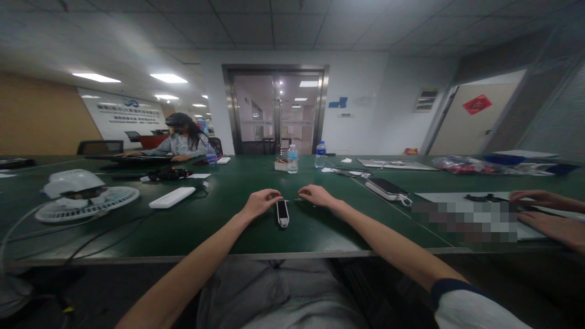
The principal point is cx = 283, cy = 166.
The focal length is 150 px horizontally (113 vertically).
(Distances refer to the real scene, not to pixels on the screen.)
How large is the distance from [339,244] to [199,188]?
58.6cm

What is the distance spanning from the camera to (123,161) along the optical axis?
0.96 meters

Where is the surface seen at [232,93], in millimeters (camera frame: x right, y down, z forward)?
(-1014, -1908, 2863)

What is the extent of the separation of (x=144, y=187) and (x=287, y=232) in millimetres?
760

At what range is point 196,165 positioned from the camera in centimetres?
117.3

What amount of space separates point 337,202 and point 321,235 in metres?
0.12

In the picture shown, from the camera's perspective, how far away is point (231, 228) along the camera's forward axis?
1.046 feet

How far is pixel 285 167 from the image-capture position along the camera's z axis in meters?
0.87

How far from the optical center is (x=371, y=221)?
320mm

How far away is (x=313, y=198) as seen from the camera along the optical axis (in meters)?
0.45

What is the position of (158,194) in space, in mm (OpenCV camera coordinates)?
(-545, 160, 633)

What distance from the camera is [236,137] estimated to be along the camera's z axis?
3168 millimetres

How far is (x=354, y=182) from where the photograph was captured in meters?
0.72

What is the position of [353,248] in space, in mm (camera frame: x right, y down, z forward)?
(158, 244, 327)

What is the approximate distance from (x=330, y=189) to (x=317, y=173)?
0.20 metres

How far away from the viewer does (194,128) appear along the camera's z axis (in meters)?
1.48

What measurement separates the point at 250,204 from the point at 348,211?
253 millimetres

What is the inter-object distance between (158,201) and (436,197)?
1.00 meters
